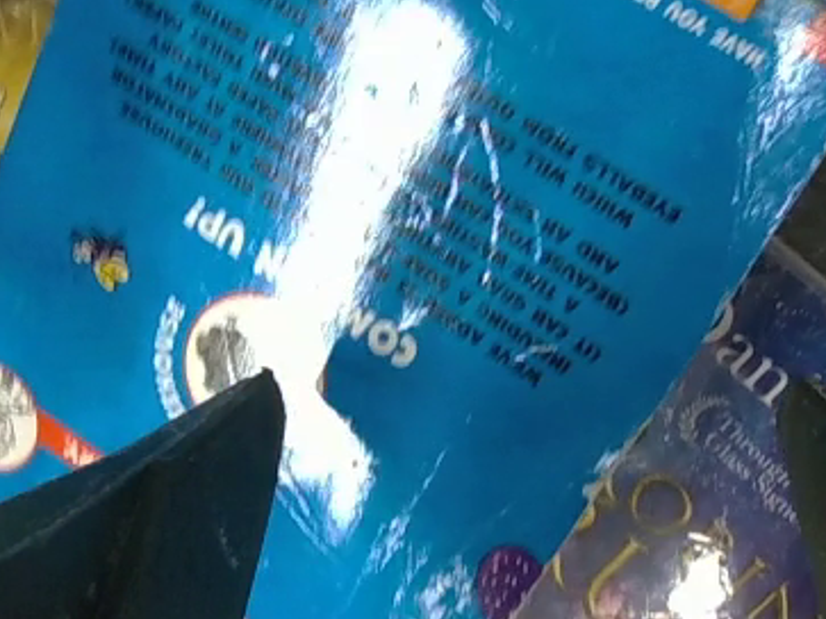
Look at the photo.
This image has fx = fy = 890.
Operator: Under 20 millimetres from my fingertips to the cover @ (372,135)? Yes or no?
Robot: No.
